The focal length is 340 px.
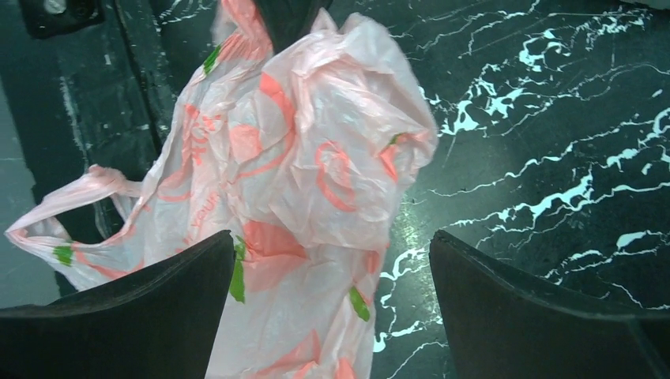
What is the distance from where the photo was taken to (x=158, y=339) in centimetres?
8.5

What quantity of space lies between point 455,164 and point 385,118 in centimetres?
13.2

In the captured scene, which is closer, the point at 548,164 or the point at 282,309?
the point at 282,309

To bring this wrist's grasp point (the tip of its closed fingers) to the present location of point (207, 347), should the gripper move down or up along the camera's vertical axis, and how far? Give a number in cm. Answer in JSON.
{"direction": "down", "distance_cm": 3.5}

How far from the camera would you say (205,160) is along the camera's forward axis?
0.237m

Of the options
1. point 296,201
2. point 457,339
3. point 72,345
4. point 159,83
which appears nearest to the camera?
point 72,345

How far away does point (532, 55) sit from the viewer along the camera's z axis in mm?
309

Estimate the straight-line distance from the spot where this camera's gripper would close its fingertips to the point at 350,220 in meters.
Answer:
0.059

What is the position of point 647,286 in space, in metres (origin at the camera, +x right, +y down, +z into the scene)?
(0.268, 0.080, 0.292)

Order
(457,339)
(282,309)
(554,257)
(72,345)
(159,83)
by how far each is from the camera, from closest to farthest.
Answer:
1. (72,345)
2. (457,339)
3. (282,309)
4. (554,257)
5. (159,83)

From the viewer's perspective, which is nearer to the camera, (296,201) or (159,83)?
(296,201)

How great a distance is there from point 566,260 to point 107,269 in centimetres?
37.6

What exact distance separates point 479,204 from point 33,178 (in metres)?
0.405

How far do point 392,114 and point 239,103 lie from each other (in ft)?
0.304

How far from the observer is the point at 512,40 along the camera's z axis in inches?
12.23

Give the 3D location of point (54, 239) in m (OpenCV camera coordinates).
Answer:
(-0.210, 0.035, 0.253)

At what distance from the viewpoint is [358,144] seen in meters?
0.199

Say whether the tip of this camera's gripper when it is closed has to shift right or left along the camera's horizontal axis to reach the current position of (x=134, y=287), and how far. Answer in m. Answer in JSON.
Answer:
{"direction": "left", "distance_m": 0.048}

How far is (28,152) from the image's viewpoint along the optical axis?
1.029 ft

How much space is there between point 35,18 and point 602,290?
57.4 cm

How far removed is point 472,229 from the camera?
299 mm

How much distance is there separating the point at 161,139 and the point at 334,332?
0.231 m

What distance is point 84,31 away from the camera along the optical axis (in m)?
0.324

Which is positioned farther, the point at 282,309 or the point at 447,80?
the point at 447,80

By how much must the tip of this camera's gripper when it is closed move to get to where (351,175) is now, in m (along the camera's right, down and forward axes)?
(0.011, -0.029, 0.051)

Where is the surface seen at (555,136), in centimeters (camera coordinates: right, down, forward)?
(19.7, -5.1, 30.3)

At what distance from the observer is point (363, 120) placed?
197 mm
